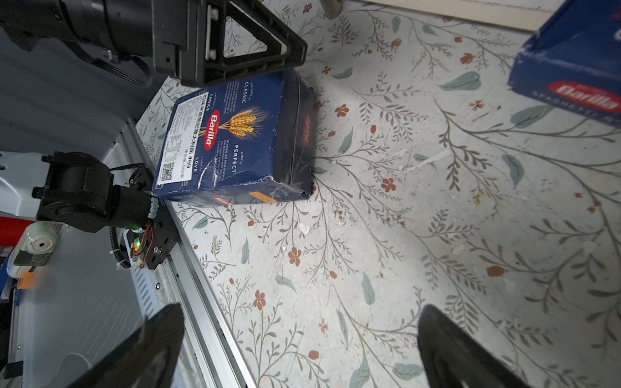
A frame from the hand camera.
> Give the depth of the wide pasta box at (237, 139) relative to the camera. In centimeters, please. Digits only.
25.5
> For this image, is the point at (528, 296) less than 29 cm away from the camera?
Yes.
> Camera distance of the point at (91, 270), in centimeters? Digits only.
47.1
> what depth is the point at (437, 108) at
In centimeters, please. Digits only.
23.6
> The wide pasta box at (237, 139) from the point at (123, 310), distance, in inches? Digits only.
13.9
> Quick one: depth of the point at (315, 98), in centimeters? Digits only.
30.7
